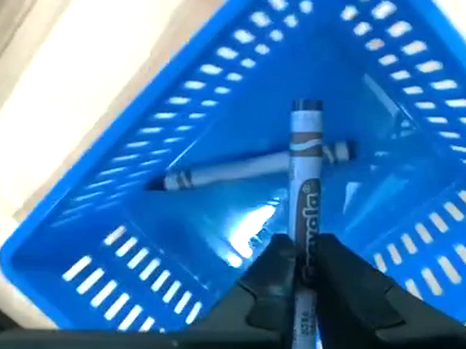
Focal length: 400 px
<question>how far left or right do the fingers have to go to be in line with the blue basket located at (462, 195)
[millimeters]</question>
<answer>right 67</answer>
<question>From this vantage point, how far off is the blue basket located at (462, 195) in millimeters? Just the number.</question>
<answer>157</answer>
